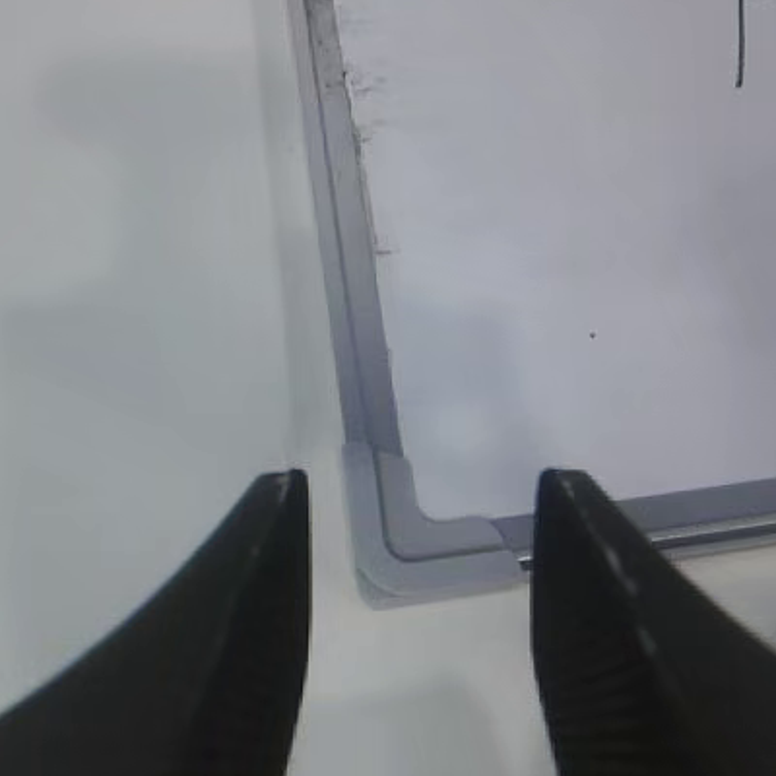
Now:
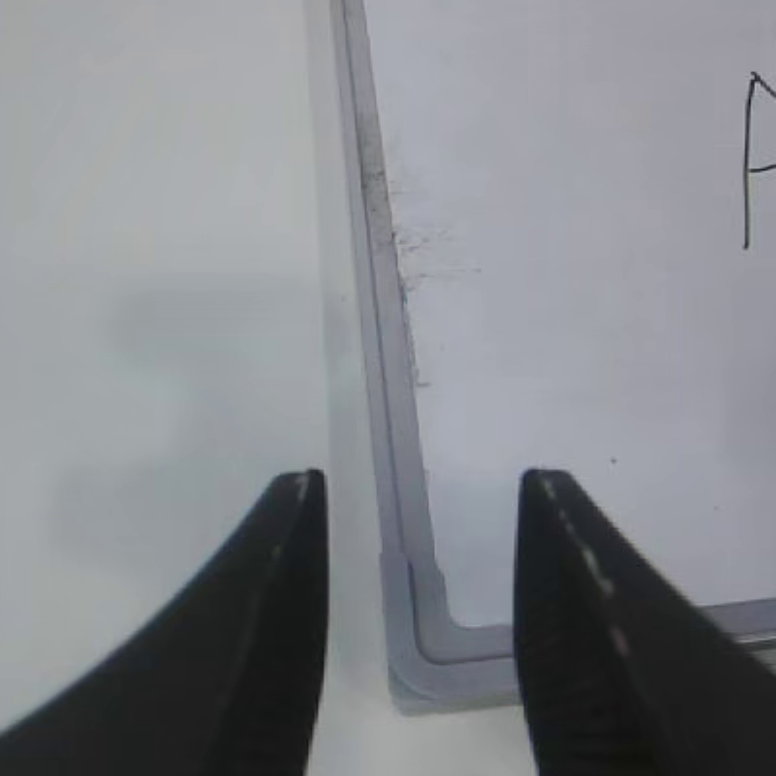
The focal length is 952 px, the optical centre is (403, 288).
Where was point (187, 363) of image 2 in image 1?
[114, 230]
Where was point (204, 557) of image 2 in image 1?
[149, 451]
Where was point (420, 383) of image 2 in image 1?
[379, 250]
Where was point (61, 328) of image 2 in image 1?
out of view
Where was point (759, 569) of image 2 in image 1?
[745, 447]
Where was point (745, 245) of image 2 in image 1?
[738, 82]
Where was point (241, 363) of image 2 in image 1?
[176, 229]
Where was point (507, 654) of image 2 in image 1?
[480, 548]
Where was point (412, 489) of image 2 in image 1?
[374, 371]
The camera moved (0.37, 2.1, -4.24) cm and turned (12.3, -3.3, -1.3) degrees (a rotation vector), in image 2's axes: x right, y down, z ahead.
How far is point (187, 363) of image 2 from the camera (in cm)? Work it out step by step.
Same point in image 1: (114, 230)
Lens distortion: small
Without the rotation = (114, 230) rotated by (-12.3, 3.3, 1.3) degrees = (170, 429)
Disparity in y = 429 - 363 = 66 px
Pixels from centre = 429 - 288 = 141 px
Depth = (focal length * move down - pixels from centre * move ahead) / disparity = (952 * 2.1 - 141 * (-4.24)) / 66 = (1999.2 - (-597.84)) / 66 = 2597.04 / 66 = 39.3 cm
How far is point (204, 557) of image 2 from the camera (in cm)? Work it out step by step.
Same point in image 1: (149, 451)
Lens distortion: small
Without the rotation = (149, 451) rotated by (-12.3, 3.3, 1.3) degrees = (187, 663)
Disparity in y = 663 - 557 = 106 px
Pixels from centre = 663 - 288 = 375 px
Depth = (focal length * move down - pixels from centre * move ahead) / disparity = (952 * 2.1 - 375 * (-4.24)) / 106 = (1999.2 - (-1590)) / 106 = 3589.2 / 106 = 33.9 cm
